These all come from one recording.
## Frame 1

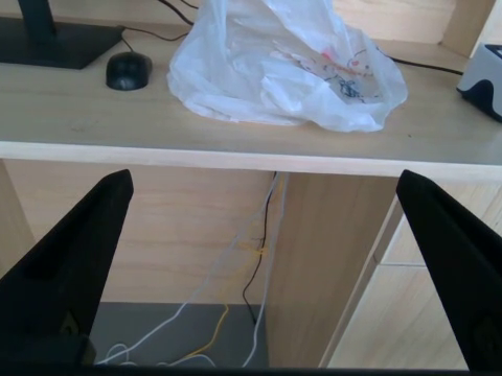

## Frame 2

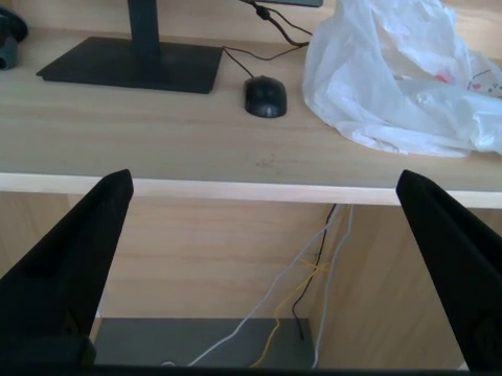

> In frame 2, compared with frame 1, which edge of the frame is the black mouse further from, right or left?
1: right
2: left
2
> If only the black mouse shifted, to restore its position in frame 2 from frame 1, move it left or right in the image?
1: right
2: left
1
